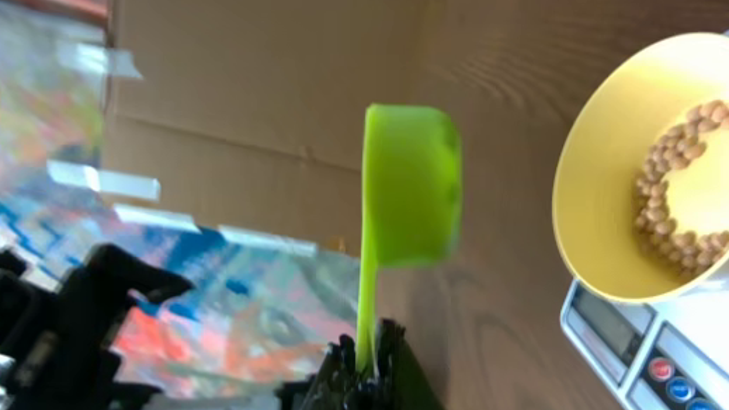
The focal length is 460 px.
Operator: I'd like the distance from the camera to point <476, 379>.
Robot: ~45.4 centimetres
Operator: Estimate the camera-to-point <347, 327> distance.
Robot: ~117.3 centimetres
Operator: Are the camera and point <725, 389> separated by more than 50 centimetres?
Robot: No
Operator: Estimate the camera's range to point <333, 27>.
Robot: ~89.0 centimetres
